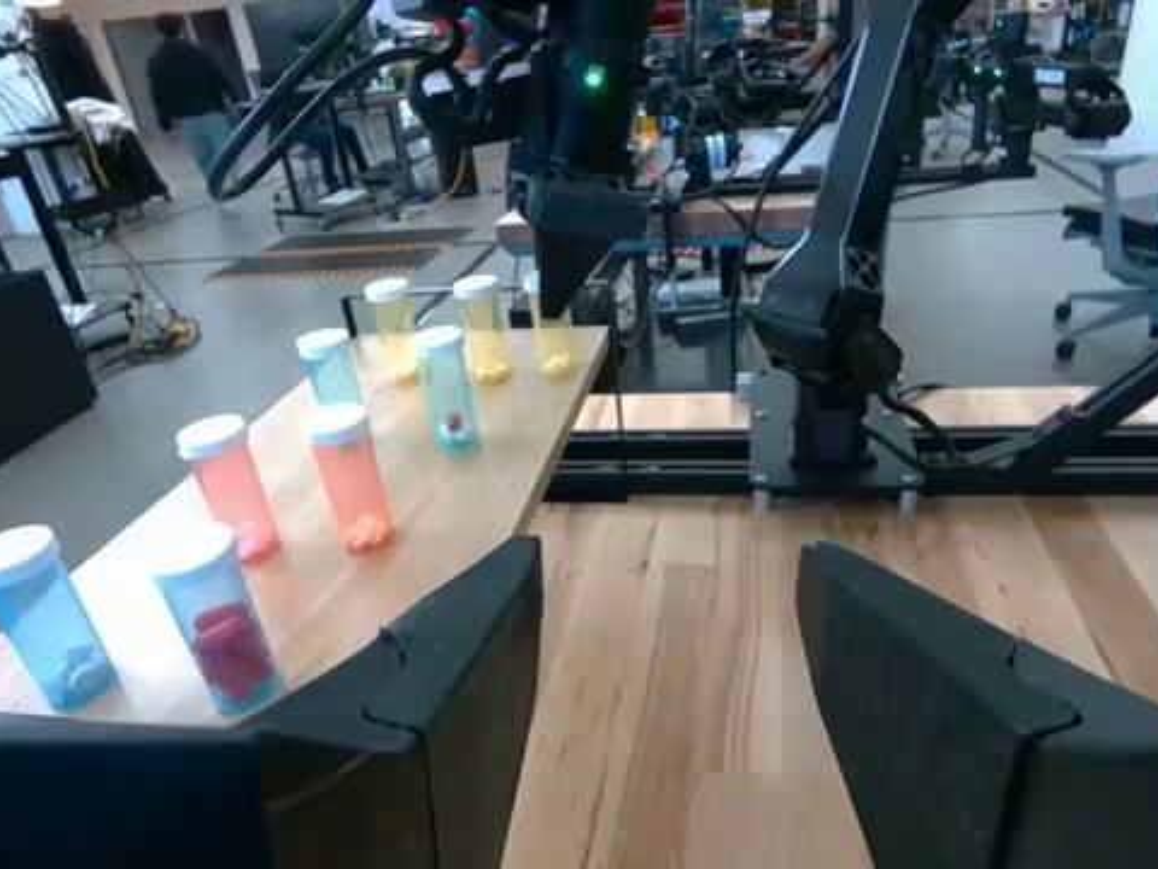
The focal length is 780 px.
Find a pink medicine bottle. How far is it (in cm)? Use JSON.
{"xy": [213, 438], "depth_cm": 31.5}
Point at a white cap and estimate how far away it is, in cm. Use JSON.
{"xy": [15, 553], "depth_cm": 25.0}
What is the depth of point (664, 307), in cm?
270.6
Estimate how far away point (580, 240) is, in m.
0.429
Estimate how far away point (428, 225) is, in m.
5.135
